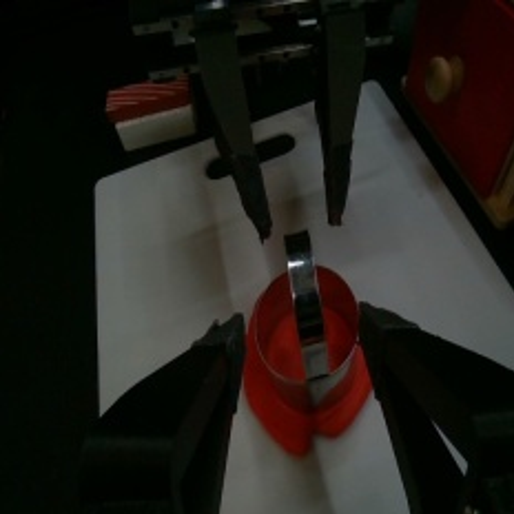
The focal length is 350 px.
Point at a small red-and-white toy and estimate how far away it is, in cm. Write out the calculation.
Position in the image: (151, 100)
Edges: (113, 121), (191, 105)
Size in the image = sqrt((191 - 113)**2 + (121 - 105)**2) = 80 px
Actual size ~ 6.9 cm
Depth = focal length * actual size / size in the image = 350 * 6.9 / 80 = 30.2 cm
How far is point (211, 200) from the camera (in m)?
0.283
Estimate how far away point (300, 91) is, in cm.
34.0
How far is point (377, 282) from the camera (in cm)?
24.0
